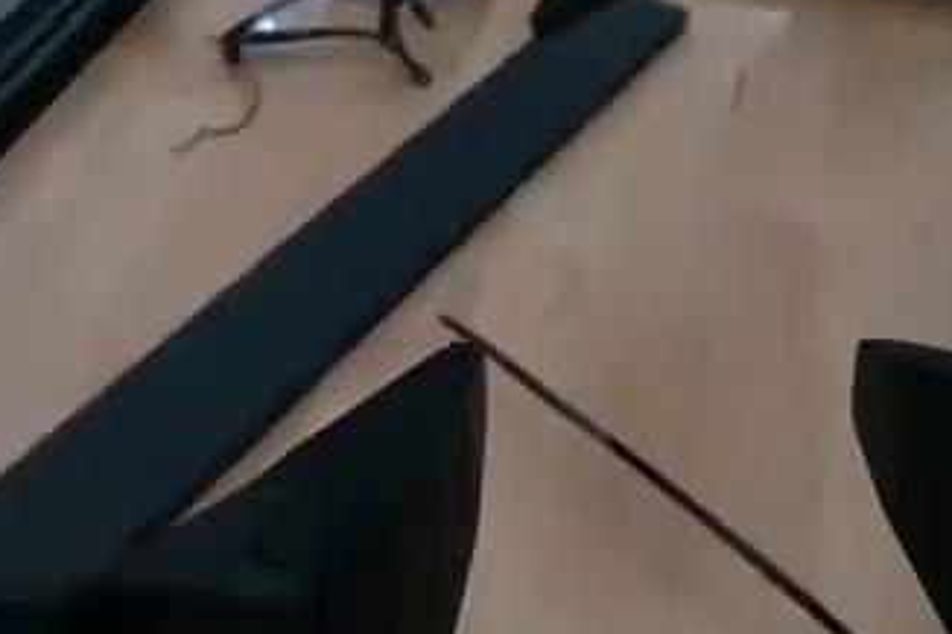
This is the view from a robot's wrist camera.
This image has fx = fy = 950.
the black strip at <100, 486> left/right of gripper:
left
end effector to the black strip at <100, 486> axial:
14.5 cm
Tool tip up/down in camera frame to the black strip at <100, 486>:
down
